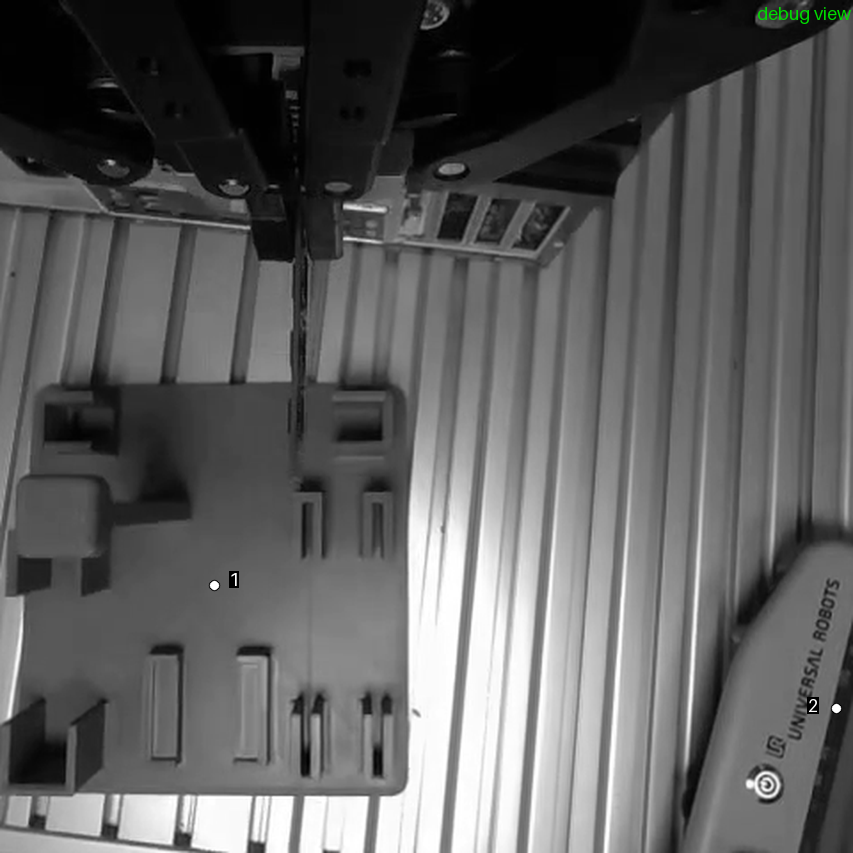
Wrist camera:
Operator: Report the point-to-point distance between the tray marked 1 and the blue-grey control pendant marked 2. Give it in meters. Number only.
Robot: 0.312
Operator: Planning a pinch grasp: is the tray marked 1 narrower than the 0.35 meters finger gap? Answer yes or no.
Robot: Yes.
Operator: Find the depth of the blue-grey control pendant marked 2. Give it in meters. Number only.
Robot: 0.332
